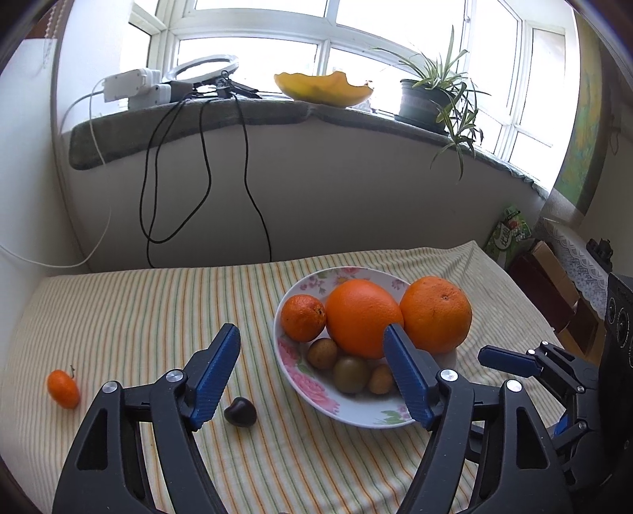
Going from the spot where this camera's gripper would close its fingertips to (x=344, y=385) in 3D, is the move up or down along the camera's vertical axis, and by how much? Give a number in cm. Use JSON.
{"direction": "down", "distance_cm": 6.3}

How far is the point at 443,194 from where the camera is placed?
1.726 ft

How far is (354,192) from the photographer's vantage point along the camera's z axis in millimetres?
455

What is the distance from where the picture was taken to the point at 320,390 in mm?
168

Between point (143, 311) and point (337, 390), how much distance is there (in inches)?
8.47

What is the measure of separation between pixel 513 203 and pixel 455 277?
62.2cm

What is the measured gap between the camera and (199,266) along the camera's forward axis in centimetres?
44.5

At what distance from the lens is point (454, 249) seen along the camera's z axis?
0.409 meters

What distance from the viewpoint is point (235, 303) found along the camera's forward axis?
25.3 cm

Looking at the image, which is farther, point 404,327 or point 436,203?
point 436,203

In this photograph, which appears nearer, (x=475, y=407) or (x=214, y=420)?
(x=475, y=407)

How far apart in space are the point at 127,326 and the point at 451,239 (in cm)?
77.0

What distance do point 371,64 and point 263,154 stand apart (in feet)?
3.458

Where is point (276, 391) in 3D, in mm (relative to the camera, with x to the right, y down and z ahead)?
(-31, 109, 185)

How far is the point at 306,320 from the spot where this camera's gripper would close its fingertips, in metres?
0.055

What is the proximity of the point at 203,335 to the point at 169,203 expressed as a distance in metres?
0.251

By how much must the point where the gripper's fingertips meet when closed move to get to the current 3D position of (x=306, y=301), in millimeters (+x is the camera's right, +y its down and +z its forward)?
(-4, -4, 62)

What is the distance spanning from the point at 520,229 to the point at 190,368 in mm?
912

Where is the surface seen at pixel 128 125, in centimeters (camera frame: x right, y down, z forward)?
(-28.5, -21.3, 25.0)

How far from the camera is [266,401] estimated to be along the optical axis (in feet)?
0.578

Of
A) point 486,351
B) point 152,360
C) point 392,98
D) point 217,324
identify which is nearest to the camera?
point 486,351

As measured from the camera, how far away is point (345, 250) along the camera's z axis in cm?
54.5

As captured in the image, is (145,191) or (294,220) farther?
(294,220)

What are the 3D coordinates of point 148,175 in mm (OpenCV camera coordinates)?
(-260, -140, 306)

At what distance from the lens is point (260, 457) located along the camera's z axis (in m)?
0.137

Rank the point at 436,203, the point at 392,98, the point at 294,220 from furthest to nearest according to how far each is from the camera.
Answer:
1. the point at 392,98
2. the point at 436,203
3. the point at 294,220

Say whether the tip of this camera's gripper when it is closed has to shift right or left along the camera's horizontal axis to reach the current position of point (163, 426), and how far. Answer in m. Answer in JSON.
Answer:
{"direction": "left", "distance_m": 0.042}
